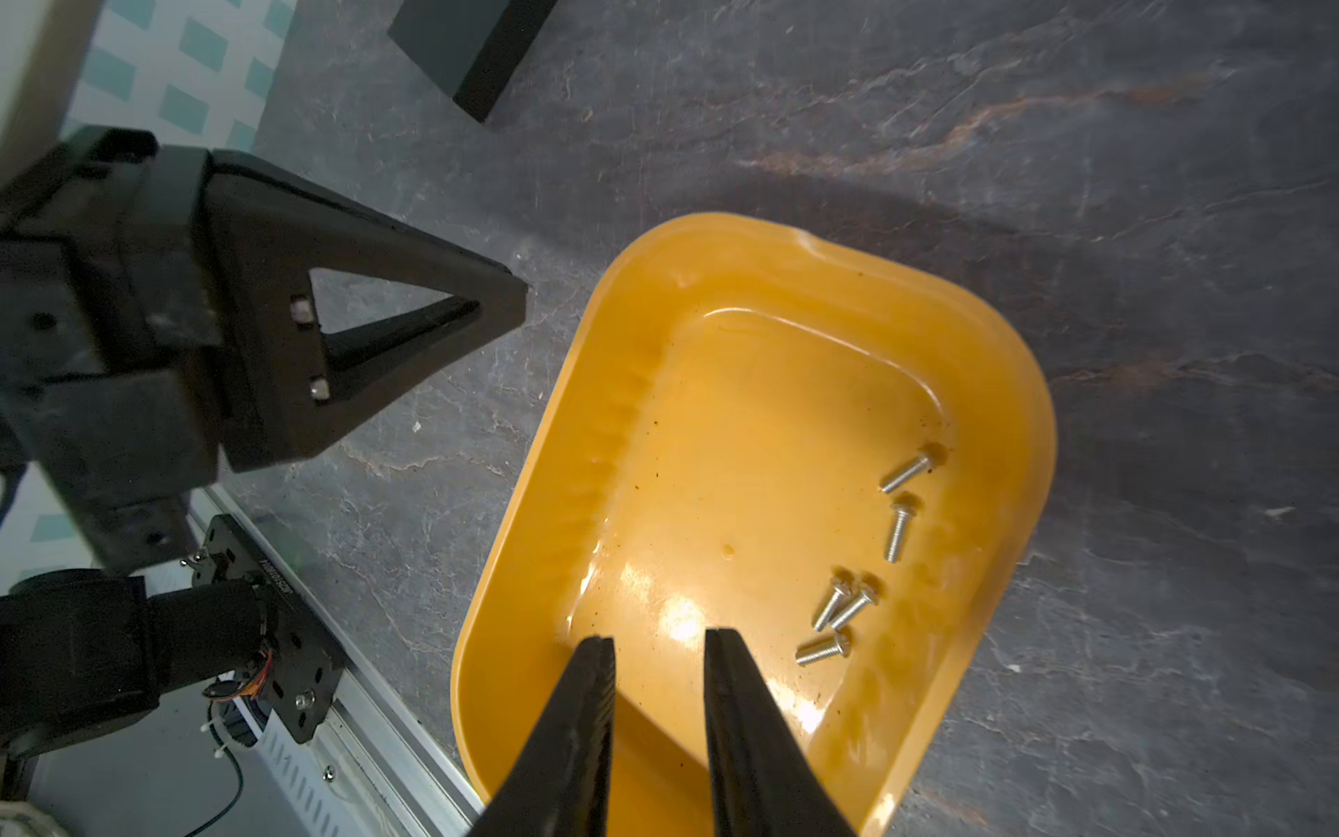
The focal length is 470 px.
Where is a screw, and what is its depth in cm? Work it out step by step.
Pixel: (820, 649)
Opposite edges: (796, 654), (848, 643)
Size in the image = sqrt((848 - 796)^2 + (654 - 643)^2) = 53 px
Real size ≈ 2.4 cm
Distance = focal length * real size / size in the image = 470 * 2.4 / 53 = 21.3 cm
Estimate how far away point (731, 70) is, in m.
0.257
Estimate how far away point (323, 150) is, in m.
0.413
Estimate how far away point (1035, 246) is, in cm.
19.3
